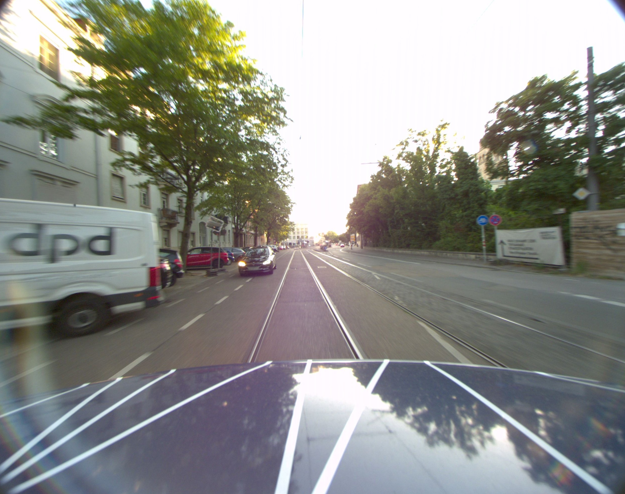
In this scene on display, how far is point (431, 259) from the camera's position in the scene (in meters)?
19.7

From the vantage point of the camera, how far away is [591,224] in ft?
29.6

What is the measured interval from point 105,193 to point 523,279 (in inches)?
858

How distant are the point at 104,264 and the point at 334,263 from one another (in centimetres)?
1529

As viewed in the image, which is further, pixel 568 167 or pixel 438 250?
pixel 438 250

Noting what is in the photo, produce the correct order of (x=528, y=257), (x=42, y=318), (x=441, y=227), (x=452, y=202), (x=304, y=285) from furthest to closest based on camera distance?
1. (x=441, y=227)
2. (x=452, y=202)
3. (x=528, y=257)
4. (x=304, y=285)
5. (x=42, y=318)

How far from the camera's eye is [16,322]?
3.81m

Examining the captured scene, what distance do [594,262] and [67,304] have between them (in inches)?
647

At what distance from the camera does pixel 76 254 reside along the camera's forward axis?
4271 mm

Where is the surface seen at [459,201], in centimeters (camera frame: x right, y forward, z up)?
(1207, 1885, 378)

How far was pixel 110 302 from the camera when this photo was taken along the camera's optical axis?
4531 millimetres

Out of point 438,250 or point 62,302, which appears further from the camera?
point 438,250

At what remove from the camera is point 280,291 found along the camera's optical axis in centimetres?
826

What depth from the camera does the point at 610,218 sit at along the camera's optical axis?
8439 mm

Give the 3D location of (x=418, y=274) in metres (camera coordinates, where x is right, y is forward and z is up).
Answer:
(5.20, 11.25, -1.38)

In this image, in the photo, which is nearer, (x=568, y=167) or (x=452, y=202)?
(x=568, y=167)

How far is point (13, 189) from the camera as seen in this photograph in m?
8.99

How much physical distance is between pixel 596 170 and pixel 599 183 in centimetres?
108

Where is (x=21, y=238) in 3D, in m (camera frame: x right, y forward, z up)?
(-5.05, 3.89, 0.15)

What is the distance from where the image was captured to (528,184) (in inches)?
454

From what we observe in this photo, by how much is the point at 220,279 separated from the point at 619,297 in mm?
14540

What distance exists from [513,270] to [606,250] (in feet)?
11.0

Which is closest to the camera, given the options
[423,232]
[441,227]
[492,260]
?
[492,260]
